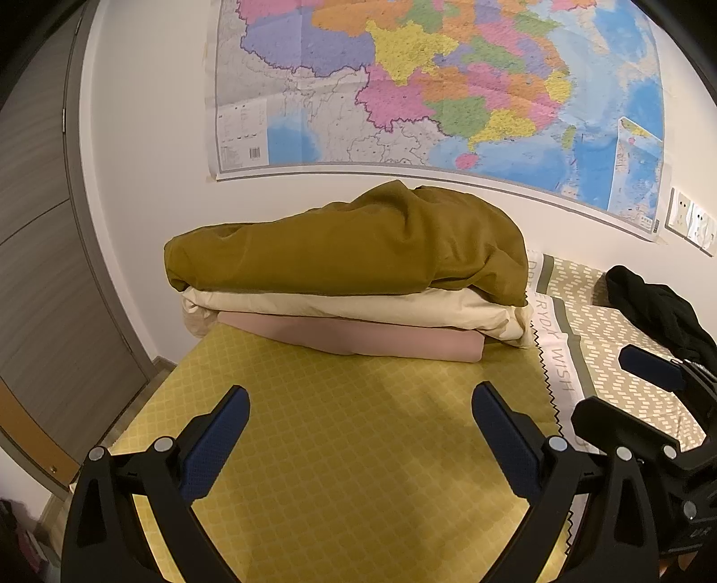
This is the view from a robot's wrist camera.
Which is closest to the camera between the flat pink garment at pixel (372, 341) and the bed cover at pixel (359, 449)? the bed cover
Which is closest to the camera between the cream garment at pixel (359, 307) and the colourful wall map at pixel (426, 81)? the cream garment
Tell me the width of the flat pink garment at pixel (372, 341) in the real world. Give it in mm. approx. 36 mm
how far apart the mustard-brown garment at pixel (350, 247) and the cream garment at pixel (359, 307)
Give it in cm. approx. 5.5 cm
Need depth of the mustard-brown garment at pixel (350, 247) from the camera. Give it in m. approx. 0.239 m
